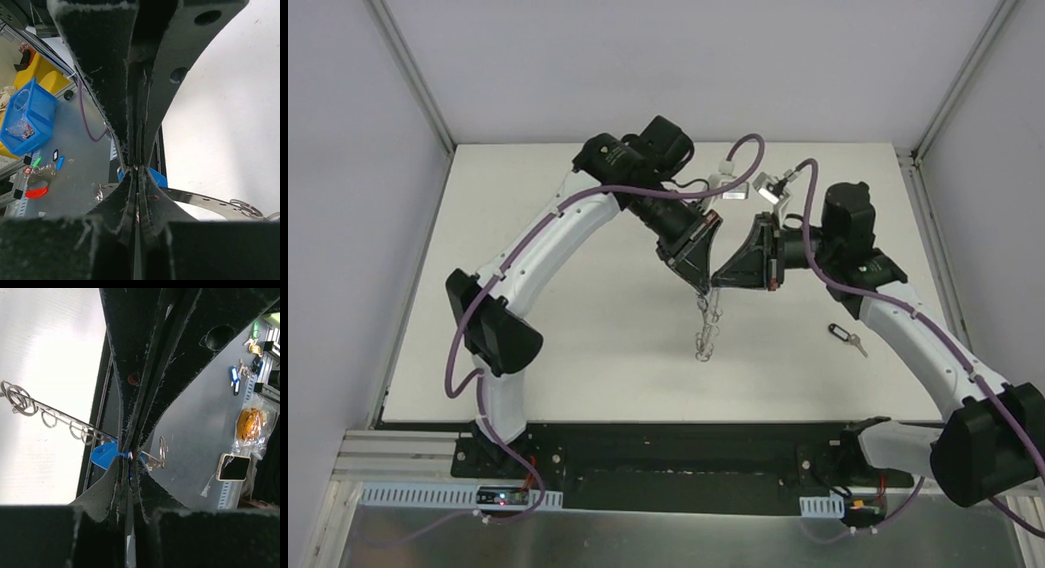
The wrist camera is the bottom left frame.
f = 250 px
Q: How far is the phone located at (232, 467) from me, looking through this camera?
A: 755 mm.
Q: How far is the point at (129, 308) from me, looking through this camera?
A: 74 mm.
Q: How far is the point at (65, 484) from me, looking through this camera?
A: 426 mm.
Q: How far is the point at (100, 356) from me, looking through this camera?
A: 426 mm.
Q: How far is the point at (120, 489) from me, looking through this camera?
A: 92 mm.
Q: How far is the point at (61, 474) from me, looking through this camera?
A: 419 mm.
